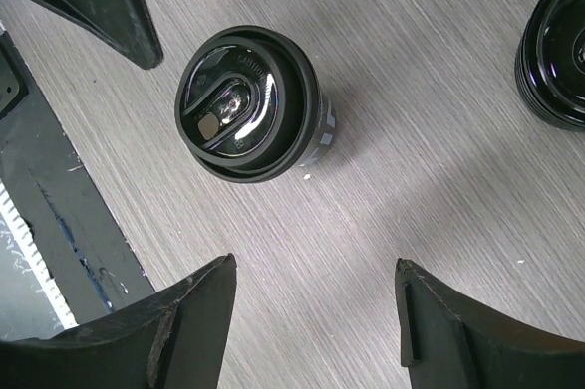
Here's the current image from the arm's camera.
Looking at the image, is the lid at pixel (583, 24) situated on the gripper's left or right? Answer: Right.
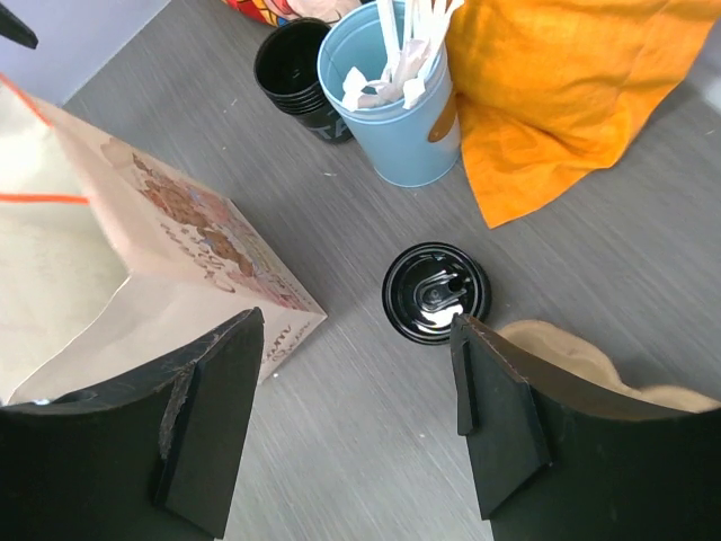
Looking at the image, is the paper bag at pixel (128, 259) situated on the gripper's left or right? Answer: Left.
